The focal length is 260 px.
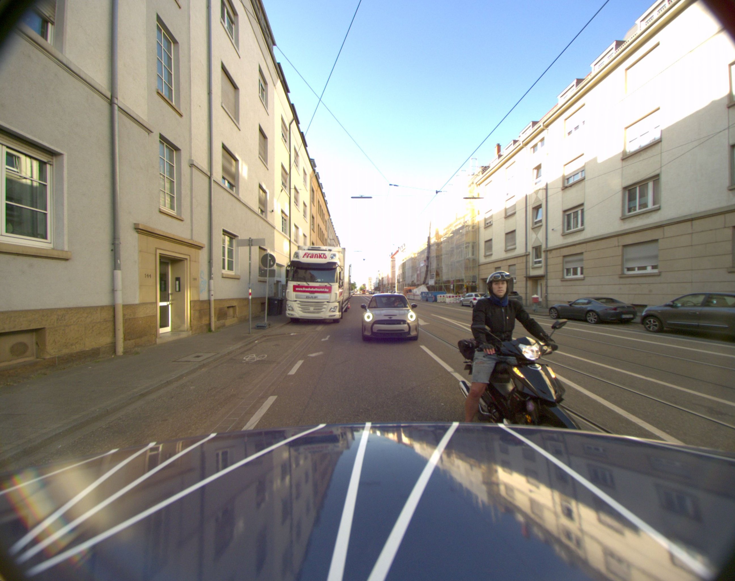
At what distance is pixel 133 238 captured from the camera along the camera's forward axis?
6038 millimetres

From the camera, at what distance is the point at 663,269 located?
1245 cm

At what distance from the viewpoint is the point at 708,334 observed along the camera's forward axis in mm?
8079

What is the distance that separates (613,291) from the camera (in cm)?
1483

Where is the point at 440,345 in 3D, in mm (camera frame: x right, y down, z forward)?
(2151, 1554, 7774)

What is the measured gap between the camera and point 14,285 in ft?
13.0

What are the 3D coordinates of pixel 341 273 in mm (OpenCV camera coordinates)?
(-1278, -924, 12083)

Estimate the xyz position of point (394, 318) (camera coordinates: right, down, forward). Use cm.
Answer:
(75, 72, 752)

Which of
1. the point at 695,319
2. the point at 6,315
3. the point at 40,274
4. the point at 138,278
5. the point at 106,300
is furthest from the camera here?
the point at 695,319

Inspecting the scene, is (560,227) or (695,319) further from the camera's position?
(560,227)

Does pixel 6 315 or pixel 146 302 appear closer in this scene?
pixel 6 315

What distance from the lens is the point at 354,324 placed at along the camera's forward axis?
13.1 metres

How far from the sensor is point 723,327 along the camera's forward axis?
7751mm

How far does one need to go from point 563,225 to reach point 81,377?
24.4m

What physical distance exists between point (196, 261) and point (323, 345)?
501 centimetres

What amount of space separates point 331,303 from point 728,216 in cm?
1638

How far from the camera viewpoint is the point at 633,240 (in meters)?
13.8

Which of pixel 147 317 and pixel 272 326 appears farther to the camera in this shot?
pixel 272 326

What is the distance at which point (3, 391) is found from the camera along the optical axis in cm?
381

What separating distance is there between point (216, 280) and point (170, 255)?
245cm

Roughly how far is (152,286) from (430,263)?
48.9 metres

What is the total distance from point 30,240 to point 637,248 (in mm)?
22455

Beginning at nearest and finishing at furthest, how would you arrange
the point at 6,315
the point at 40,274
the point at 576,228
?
the point at 6,315
the point at 40,274
the point at 576,228
